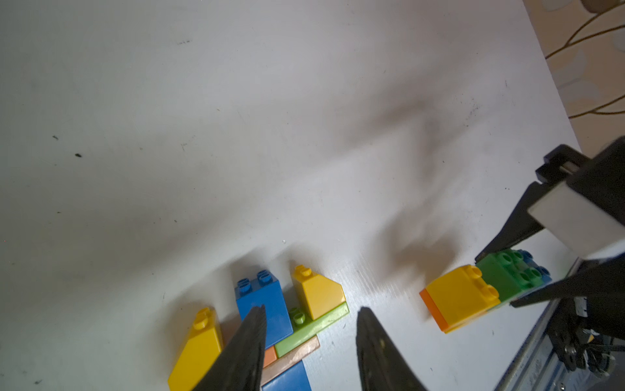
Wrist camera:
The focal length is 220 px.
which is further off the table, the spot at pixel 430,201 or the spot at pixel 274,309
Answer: spot at pixel 274,309
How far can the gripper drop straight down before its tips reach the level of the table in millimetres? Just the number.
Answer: 102
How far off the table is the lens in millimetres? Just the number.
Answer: 196
